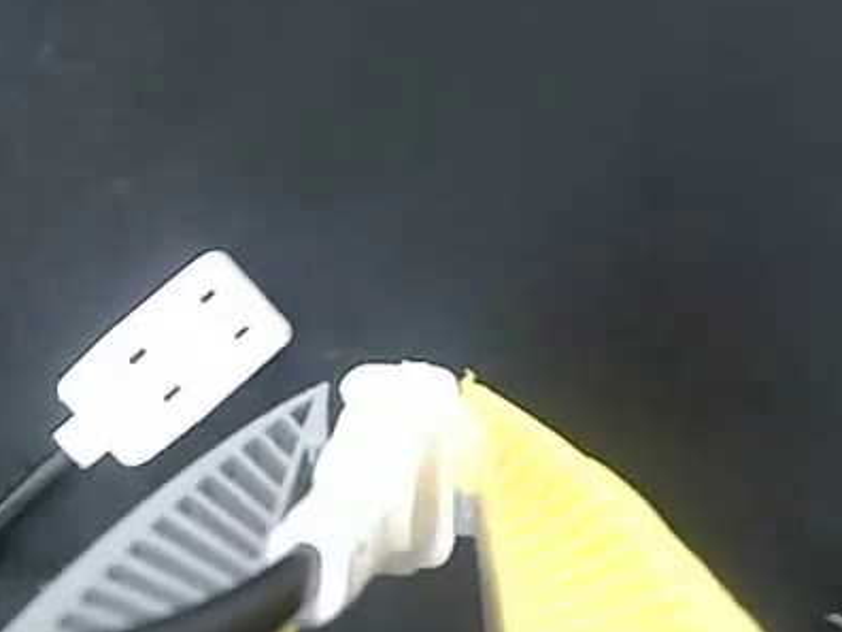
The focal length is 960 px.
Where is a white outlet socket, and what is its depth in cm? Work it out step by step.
Pixel: (175, 356)
Edge pixels: (66, 454), (256, 287)
Size in the image = √((256 - 66)² + (454 - 287)²) = 253 px
True size ≈ 6.1 cm
Depth = focal length × true size / size in the image = 960 × 6.1 / 253 = 23.1 cm
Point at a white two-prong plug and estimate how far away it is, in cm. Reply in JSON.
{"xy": [388, 473], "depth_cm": 11.1}
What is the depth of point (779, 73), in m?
0.308
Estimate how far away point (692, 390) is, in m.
0.279
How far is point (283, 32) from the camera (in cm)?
26.6
